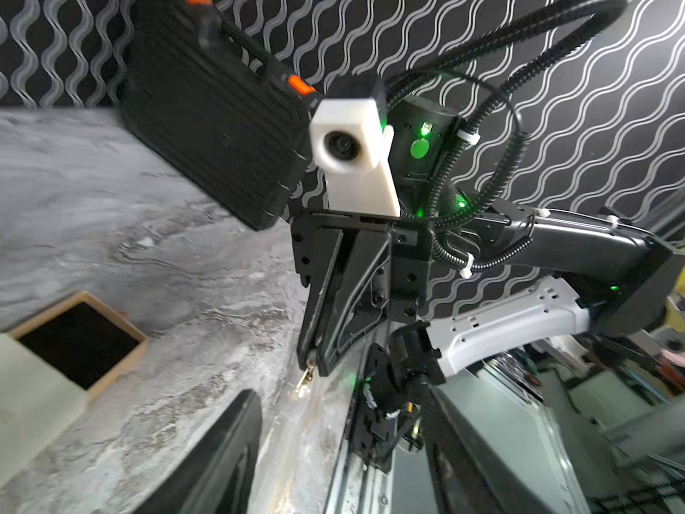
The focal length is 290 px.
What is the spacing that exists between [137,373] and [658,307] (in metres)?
0.576

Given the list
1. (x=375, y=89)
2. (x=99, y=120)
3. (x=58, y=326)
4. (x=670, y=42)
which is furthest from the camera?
(x=99, y=120)

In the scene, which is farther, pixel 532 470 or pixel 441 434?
pixel 532 470

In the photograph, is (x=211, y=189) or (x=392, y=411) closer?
(x=392, y=411)

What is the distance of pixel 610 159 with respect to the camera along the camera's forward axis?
53.4 cm

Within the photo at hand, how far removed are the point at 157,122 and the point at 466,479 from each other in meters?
0.683

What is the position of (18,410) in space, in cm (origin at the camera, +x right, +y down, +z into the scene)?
(-25.6, 11.3, 23.3)

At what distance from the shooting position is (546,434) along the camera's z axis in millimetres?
750

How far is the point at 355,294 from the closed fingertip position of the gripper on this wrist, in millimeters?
73

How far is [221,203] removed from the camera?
59.5 centimetres

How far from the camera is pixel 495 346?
40.0cm

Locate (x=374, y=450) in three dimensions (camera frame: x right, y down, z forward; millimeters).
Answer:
(46, 259, 425)

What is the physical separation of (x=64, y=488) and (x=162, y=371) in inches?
4.38

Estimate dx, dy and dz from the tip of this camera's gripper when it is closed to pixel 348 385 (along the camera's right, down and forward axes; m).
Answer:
(0.010, 0.153, 0.390)

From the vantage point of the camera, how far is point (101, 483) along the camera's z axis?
0.854 ft

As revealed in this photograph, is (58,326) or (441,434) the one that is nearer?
(441,434)

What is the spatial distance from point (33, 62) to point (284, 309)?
23.26 inches

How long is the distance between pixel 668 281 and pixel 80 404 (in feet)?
1.898

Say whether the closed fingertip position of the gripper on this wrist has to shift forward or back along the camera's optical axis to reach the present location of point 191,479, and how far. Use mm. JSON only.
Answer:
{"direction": "back", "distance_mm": 35}

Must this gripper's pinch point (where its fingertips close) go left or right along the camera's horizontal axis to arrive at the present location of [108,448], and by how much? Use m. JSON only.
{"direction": "left", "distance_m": 0.219}

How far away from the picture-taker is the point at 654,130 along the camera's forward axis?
1.641 ft

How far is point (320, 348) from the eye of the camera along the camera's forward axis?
14.8cm

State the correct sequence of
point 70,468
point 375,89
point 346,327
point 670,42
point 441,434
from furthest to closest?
point 670,42, point 70,468, point 346,327, point 375,89, point 441,434

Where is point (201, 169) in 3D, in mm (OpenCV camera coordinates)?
(-282, -165, 567)

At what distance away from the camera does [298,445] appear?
1.245ft

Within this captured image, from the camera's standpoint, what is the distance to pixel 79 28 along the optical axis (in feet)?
1.669

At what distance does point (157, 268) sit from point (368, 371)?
377 mm
